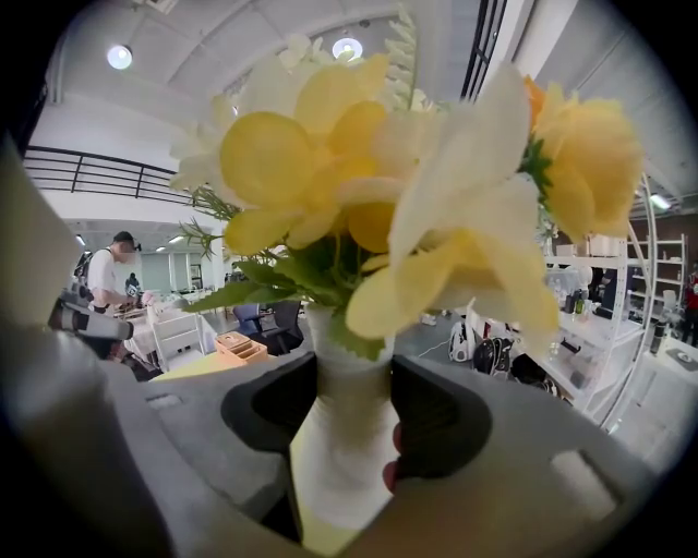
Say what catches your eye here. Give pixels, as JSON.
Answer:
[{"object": "potted flower", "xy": [326, 143]}]

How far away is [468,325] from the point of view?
5.245 ft

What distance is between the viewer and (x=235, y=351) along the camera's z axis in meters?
0.624

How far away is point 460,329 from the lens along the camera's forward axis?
5.304ft

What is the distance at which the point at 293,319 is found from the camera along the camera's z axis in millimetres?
1515

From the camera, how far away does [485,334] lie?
214.3 centimetres

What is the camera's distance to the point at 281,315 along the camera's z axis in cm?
165.6
